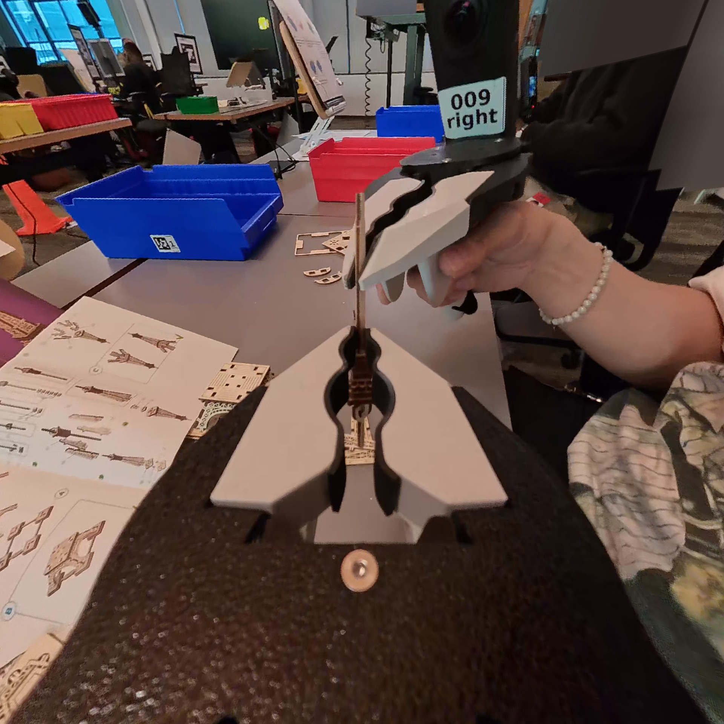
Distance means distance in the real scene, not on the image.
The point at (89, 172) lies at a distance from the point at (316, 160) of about 204 centimeters.
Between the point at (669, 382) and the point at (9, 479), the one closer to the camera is the point at (9, 479).
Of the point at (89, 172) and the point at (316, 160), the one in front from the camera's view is the point at (316, 160).
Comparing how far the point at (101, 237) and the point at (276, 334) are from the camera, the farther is the point at (101, 237).
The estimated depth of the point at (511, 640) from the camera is 4 centimeters.
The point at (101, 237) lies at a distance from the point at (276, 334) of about 40 centimeters.
